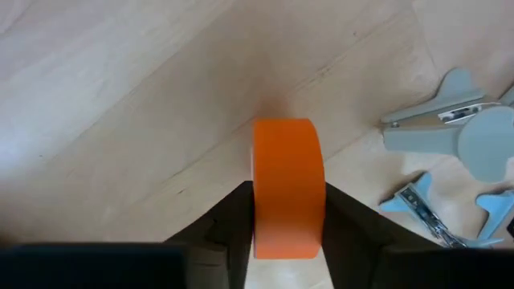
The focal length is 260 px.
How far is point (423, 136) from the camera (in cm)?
12.0
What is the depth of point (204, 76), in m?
0.12
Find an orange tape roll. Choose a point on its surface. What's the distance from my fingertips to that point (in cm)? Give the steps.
Where the fingertips would meet: at (283, 192), depth ≈ 11.0 cm
Orange tape roll: at (290, 193), depth ≈ 8.8 cm
Forward = object depth - fingertip depth = 8.8 - 11.0 = -2.2 cm
Right of the fingertips ≈ 0.0 cm
Down from the fingertips ≈ -0.4 cm
Total distance = √(forward² + right² + down²) = √((-2.2)² + 0.0² + (-0.4)²) = 2.2 cm
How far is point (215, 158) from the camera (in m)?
0.14
